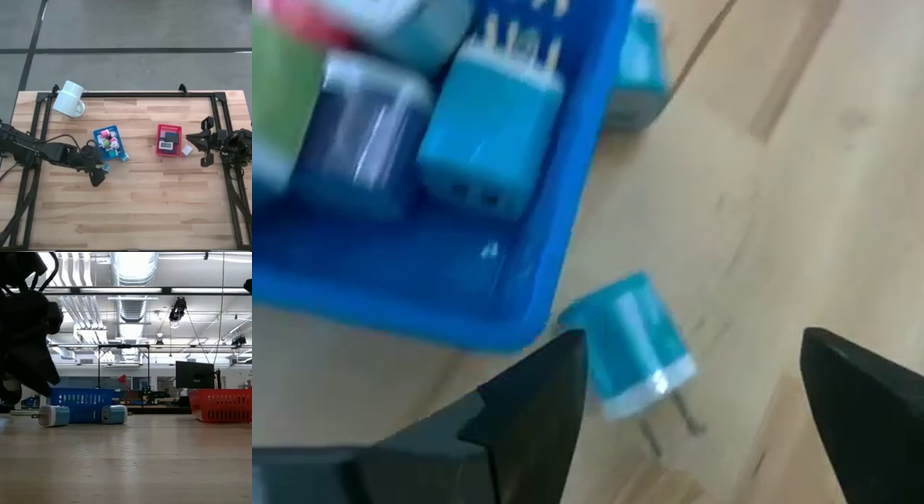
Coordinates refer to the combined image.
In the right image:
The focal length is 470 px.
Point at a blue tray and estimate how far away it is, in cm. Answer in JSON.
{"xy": [435, 283], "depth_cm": 14.6}
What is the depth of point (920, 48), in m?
0.24
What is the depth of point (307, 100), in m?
0.11
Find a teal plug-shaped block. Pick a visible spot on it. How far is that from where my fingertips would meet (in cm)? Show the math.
Where the fingertips would meet: at (697, 346), depth ~ 11.0 cm
Teal plug-shaped block: at (620, 345), depth ~ 13.3 cm
Forward = object depth - fingertip depth = 13.3 - 11.0 = 2.3 cm
Right of the fingertips ~ -2.0 cm
Down from the fingertips ~ 0.4 cm
Total distance = sqrt(forward**2 + right**2 + down**2) = sqrt(2.3**2 + (-2.0)**2 + 0.4**2) = 3.1 cm
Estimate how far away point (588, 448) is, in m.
0.15
